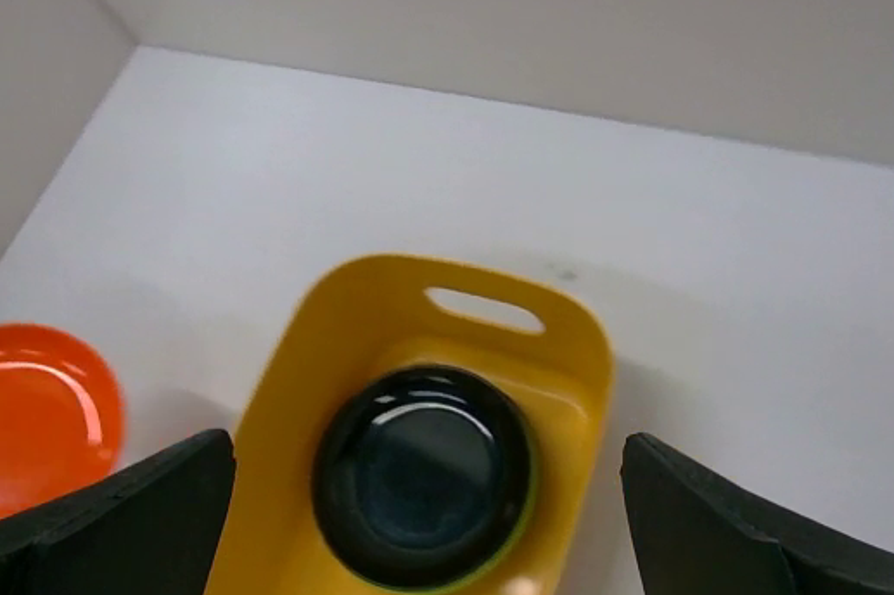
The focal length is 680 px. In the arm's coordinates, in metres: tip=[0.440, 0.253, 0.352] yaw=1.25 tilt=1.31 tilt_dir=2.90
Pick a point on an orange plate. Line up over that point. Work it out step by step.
Orange plate: at (4, 424)
Spot straight below the gripper: (582, 592)
Offset right in the image ≈ -0.359 m
Offset up in the image ≈ 0.100 m
Image right, in the arm's axes = (cos(yaw), sin(yaw)) = (cos(1.25), sin(1.25)) = (0.315, 0.949)
Image up, in the arm's axes = (-sin(yaw), cos(yaw)) = (-0.949, 0.315)
Move = offset right × image right + offset up × image up = -0.359 × (0.315, 0.949) + 0.100 × (-0.949, 0.315) = (-0.208, -0.309) m
Goal = tip + move = (0.440, 0.253) + (-0.208, -0.309) = (0.232, -0.056) m
Distance to move = √((-0.208)² + (-0.309)²) = 0.372 m
Lined up to begin with (within 0.02 m)? 0.372 ≥ 0.02, so no
